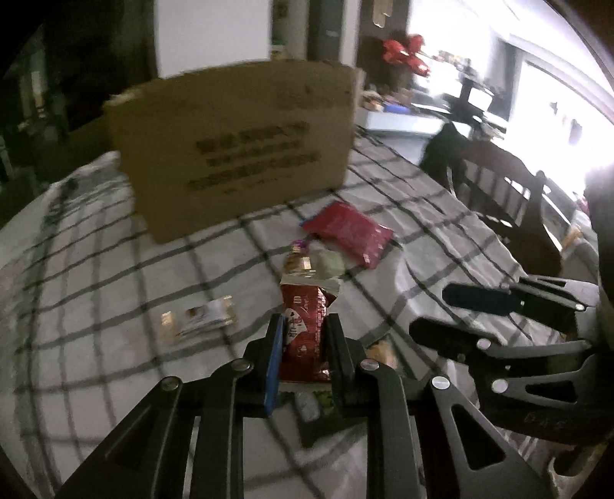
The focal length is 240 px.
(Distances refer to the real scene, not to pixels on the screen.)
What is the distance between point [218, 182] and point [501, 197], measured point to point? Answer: 59.3 centimeters
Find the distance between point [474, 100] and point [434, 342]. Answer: 378.0 centimeters
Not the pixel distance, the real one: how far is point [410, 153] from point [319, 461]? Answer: 263.4 centimeters
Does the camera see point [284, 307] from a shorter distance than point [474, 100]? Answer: yes
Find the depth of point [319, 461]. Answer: 10.4 centimeters
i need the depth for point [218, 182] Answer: 19.3 centimeters
